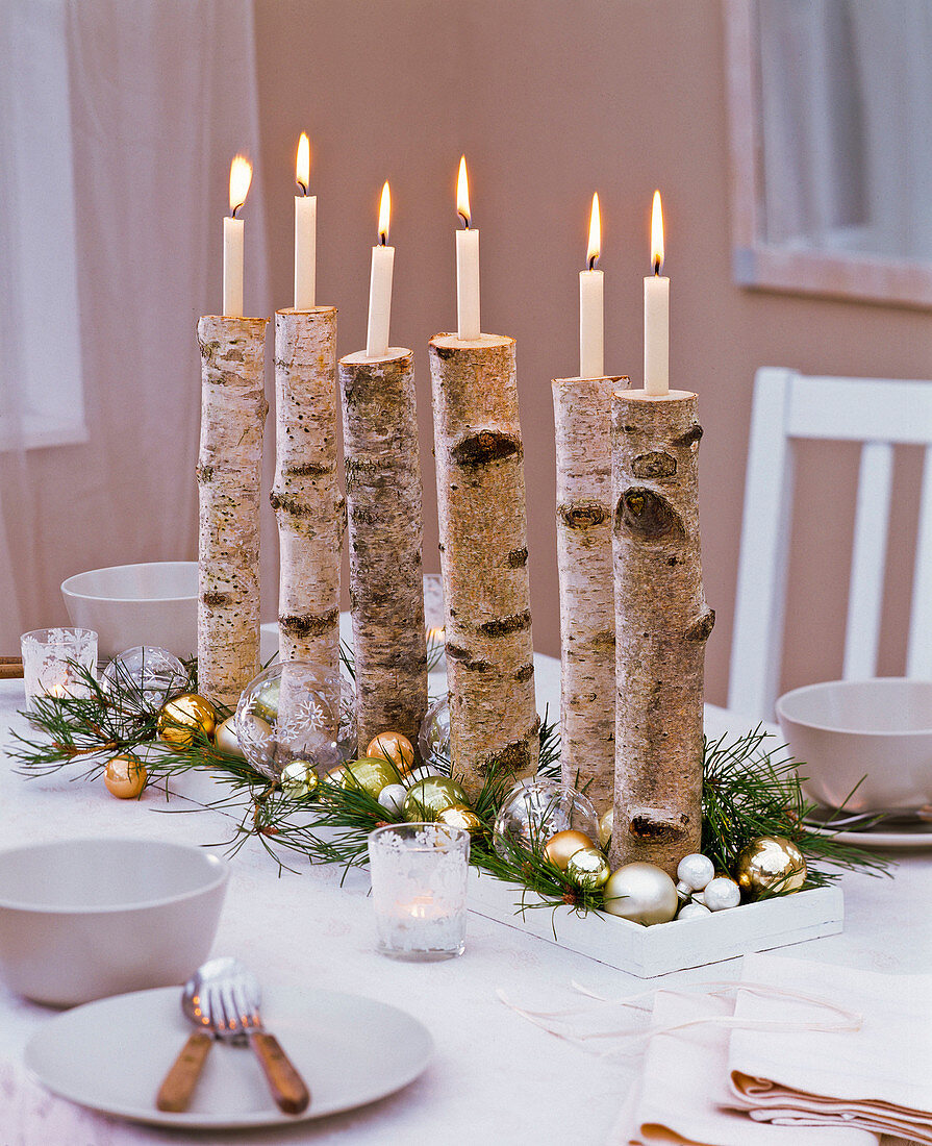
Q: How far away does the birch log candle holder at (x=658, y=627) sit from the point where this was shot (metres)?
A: 1.221 metres
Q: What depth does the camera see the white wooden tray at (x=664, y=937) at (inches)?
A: 47.4 inches
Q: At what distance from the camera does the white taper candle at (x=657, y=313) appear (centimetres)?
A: 121.5 centimetres
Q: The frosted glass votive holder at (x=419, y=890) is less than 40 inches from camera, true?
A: No
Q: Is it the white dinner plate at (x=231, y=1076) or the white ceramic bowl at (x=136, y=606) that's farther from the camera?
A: The white ceramic bowl
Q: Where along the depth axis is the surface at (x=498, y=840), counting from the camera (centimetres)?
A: 129.7 centimetres
